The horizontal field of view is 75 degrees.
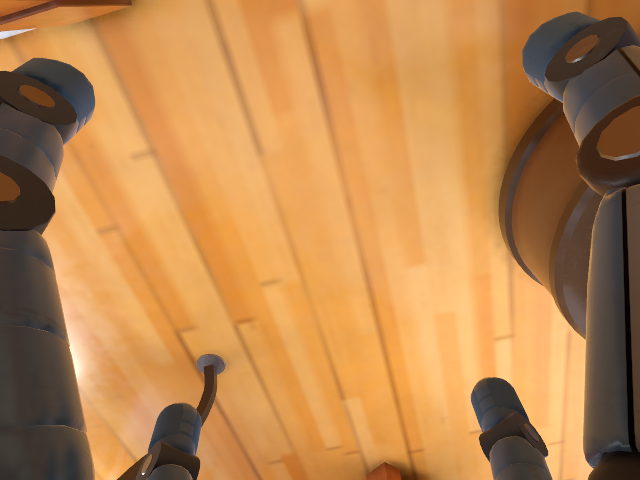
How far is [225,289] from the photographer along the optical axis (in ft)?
3.586

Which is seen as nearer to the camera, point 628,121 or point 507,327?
point 628,121

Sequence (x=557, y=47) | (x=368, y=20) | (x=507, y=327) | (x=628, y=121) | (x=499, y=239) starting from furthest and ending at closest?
(x=507, y=327) → (x=499, y=239) → (x=368, y=20) → (x=557, y=47) → (x=628, y=121)

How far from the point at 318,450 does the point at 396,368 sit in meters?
0.454

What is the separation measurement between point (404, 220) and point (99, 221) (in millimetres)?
725

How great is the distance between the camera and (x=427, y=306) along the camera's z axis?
1146mm

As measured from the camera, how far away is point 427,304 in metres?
1.143

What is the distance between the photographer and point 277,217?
995mm

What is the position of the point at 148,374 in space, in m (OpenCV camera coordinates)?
(-0.508, 0.398, 1.235)

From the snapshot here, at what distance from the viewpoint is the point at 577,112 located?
0.095 metres

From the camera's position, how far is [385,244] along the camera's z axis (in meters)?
1.043

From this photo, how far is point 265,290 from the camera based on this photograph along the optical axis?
109.9 centimetres

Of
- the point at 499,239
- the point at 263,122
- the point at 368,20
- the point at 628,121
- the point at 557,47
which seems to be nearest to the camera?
the point at 628,121

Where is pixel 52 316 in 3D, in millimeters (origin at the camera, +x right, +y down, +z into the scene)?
(-42, 12, 66)

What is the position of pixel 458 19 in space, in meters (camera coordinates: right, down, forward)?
(0.266, -0.423, 0.800)

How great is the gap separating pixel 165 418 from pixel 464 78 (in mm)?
860

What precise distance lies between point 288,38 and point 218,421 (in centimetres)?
115.0

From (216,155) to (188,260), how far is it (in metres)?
0.289

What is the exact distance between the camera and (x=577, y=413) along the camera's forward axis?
1397mm

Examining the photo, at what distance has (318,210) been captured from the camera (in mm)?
990

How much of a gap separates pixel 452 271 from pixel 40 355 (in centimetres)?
110.4

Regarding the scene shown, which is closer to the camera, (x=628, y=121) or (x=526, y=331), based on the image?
(x=628, y=121)

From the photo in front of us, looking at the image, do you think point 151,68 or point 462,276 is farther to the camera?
point 462,276
